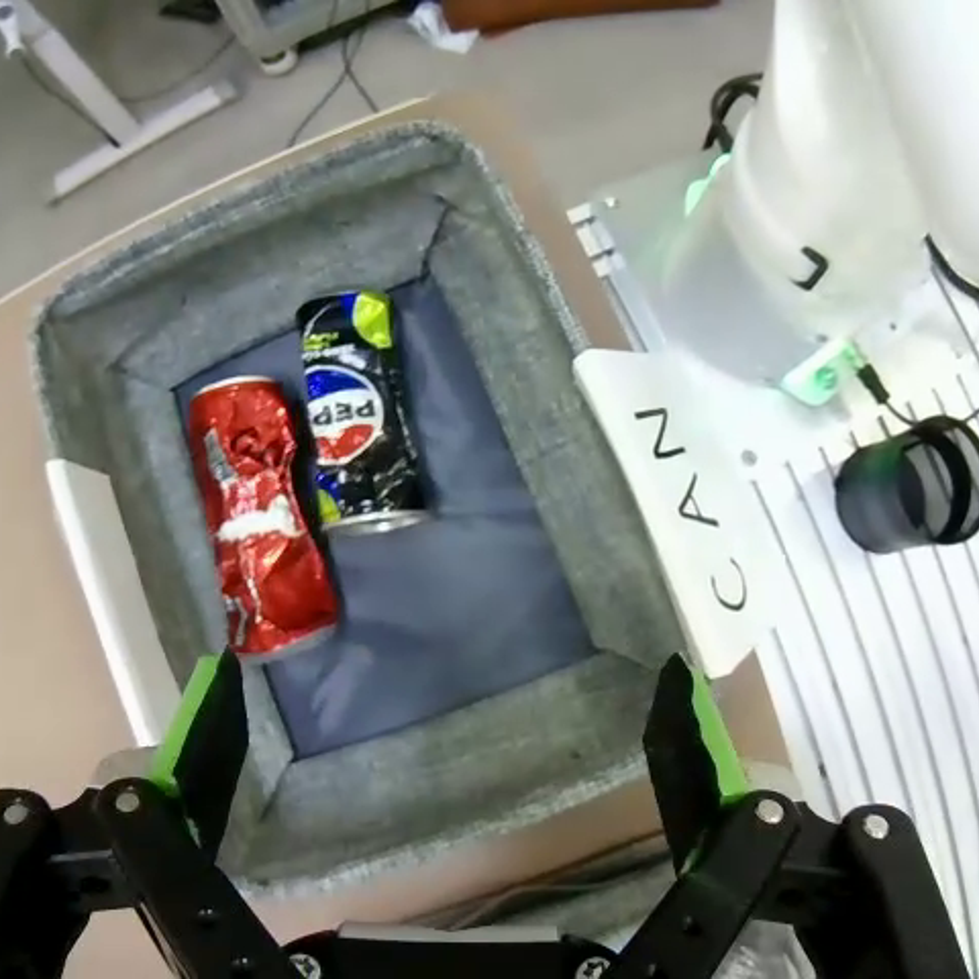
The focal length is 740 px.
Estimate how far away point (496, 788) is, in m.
0.313
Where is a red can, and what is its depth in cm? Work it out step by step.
Position in the image: (282, 606)
Edge pixels: (235, 377), (288, 649)
Span in the image = √((288 - 235)² + (649 - 377)²) = 277 px
Actual span ≈ 13.0 cm
Depth = focal length × actual span / span in the image = 740 × 13.0 / 277 = 34.7 cm
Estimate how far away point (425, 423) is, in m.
0.370
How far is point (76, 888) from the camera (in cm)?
9.1
